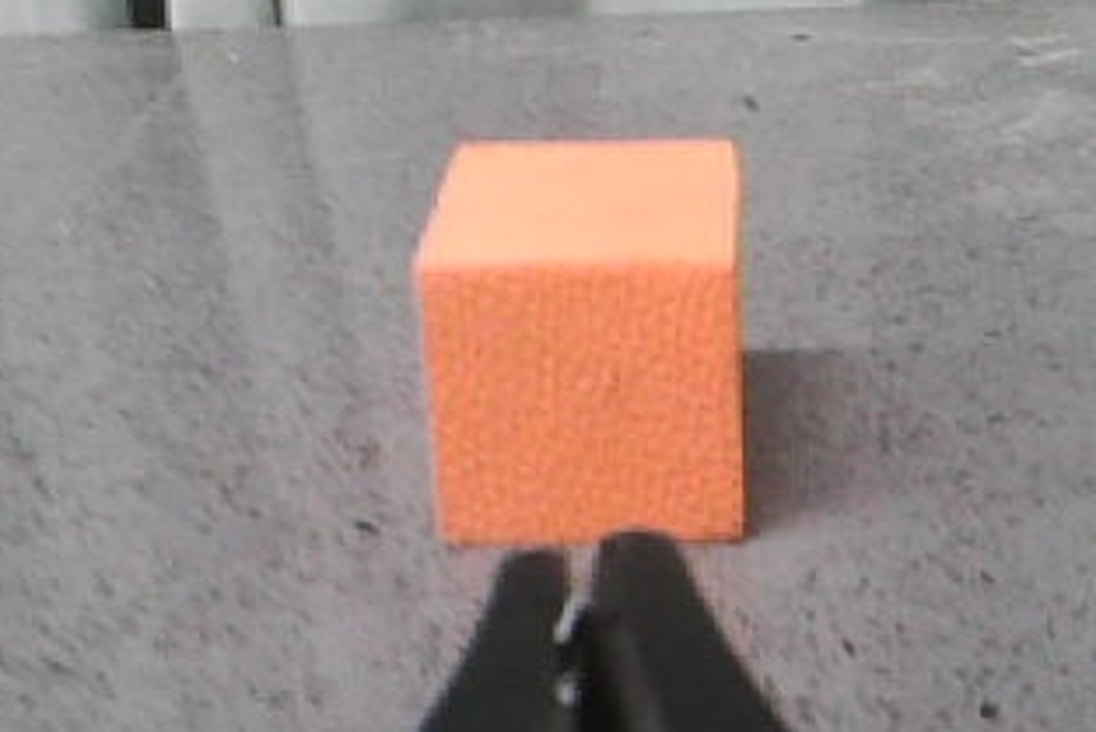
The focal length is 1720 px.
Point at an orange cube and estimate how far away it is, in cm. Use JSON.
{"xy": [579, 260], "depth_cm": 31.1}
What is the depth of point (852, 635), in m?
0.302
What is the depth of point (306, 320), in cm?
43.4
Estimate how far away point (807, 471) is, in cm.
35.3
